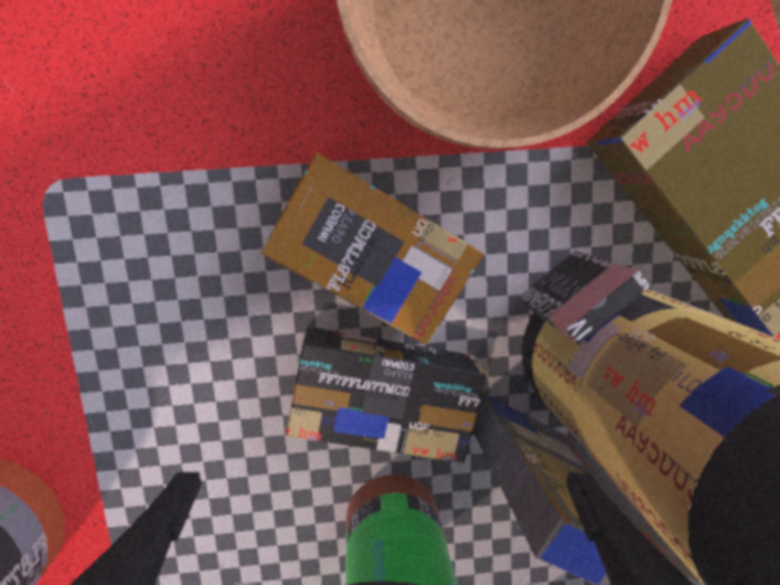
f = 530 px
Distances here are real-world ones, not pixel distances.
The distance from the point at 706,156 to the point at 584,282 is 6 centimetres.
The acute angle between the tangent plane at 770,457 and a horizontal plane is 90 degrees.
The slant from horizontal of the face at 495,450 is 90 degrees.
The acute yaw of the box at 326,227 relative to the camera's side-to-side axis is 31 degrees.
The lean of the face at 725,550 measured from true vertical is 0 degrees.
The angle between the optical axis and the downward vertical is 13 degrees.
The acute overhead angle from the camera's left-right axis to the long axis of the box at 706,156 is 47 degrees.
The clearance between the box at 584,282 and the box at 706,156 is 3 centimetres.
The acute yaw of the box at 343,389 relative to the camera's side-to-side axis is 12 degrees.
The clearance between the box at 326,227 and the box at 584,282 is 3 centimetres.
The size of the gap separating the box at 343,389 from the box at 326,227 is 1 centimetre.
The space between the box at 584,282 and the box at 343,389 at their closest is 3 centimetres.
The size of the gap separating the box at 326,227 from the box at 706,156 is 6 centimetres.
